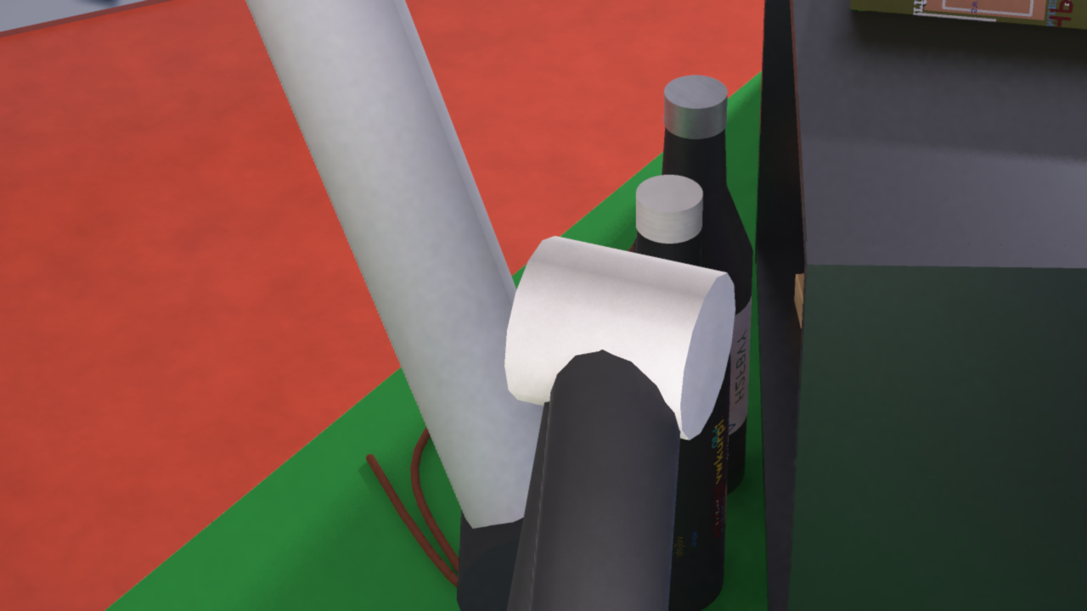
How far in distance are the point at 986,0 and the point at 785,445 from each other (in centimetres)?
35.0

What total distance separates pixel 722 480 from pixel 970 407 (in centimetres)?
27.9

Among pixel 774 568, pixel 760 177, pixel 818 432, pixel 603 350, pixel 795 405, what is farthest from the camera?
pixel 760 177

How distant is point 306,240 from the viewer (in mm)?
2953

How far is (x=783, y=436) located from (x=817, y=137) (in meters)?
0.377

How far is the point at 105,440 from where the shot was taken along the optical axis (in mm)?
2683

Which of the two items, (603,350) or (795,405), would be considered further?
(795,405)

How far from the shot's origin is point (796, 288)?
1.517 metres

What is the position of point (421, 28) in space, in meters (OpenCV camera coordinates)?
(-0.147, -0.334, 3.309)

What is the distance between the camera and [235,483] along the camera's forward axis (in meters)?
2.628

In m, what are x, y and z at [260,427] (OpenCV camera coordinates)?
(-0.278, 0.119, 2.696)

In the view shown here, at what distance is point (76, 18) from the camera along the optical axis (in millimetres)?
3332

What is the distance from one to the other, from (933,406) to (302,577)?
0.431 metres

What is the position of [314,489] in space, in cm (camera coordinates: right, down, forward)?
(-11.9, 9.5, 142.9)

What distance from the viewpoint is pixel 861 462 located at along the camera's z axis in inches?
42.09

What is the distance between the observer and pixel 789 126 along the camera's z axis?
152.9 cm

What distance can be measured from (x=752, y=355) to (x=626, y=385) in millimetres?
617

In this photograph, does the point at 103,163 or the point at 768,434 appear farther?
the point at 103,163

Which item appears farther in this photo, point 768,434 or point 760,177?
point 760,177

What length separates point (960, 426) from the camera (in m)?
1.056

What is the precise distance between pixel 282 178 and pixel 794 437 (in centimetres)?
168.3

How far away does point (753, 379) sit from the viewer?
1498mm

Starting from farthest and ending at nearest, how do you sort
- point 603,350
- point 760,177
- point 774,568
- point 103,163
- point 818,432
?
point 103,163 → point 760,177 → point 774,568 → point 818,432 → point 603,350
